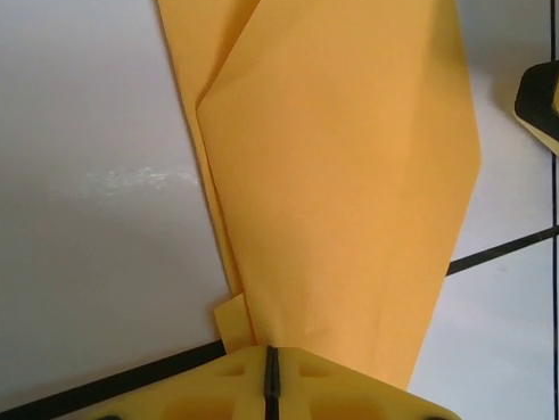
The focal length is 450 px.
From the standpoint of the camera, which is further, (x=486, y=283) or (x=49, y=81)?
(x=486, y=283)

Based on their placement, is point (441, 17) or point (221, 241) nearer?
point (221, 241)

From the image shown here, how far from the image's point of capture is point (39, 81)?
0.07 meters

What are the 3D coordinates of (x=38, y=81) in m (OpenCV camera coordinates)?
(-0.038, -0.020, 0.070)

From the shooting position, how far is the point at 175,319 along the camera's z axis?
86 mm

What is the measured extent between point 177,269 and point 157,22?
0.05m

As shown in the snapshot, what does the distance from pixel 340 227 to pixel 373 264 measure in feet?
0.05

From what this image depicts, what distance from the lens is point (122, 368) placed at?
0.264 ft

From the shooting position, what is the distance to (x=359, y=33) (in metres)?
0.11

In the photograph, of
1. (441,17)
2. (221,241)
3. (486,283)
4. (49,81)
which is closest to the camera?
(49,81)

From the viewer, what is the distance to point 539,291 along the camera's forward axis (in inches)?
6.87

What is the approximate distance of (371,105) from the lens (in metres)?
0.11

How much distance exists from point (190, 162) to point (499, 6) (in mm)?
122

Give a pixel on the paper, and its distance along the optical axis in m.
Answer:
(348, 155), 0.108 m

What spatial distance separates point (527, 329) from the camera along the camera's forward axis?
0.17 meters

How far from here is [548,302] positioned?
0.18 meters

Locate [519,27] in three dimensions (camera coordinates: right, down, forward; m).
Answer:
(0.083, -0.063, 0.155)

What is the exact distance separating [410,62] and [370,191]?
38mm
